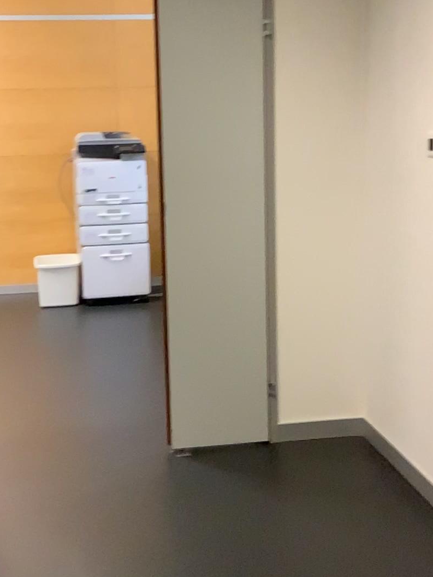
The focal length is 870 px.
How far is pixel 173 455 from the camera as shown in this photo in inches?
144

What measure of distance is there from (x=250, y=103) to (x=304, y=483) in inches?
59.0

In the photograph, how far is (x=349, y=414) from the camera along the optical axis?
12.6 ft

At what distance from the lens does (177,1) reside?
10.9ft

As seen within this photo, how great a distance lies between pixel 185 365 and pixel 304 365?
527 mm

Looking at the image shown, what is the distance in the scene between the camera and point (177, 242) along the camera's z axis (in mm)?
3527

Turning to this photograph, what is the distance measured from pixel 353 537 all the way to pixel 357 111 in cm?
168

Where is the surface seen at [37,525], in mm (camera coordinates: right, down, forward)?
(-620, 820, 3065)

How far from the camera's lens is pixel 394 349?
353 cm

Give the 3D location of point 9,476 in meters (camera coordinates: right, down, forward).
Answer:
(-0.81, 0.73, 3.45)

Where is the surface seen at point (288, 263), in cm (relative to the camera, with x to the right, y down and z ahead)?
(30, -11, 365)

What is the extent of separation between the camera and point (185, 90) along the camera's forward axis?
3.39 m

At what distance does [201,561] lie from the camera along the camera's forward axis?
9.24 ft

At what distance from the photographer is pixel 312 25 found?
11.3 ft

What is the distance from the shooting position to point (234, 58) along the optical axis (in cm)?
341
